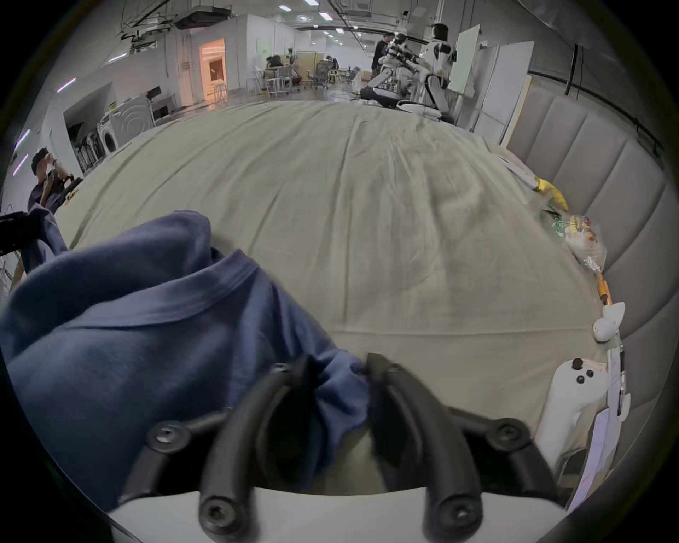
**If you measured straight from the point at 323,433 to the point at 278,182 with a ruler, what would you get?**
Somewhere around 224 mm.

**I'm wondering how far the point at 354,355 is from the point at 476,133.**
Somewhere around 3335 mm.

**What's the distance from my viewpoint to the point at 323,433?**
Roughly 83 mm from the viewpoint.

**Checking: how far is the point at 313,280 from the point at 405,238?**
roughly 86 mm

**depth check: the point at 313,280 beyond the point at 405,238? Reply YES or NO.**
NO.

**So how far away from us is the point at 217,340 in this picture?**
About 97 mm from the camera.

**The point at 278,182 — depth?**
199 mm, roughly.

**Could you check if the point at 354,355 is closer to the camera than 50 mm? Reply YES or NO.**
NO.

